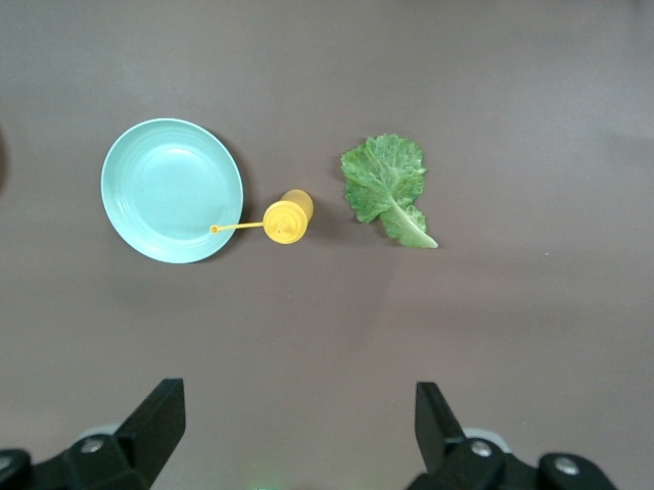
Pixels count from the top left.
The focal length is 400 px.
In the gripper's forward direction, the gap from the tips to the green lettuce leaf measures 15.2 inches.
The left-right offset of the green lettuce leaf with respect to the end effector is 3.5 inches to the right.
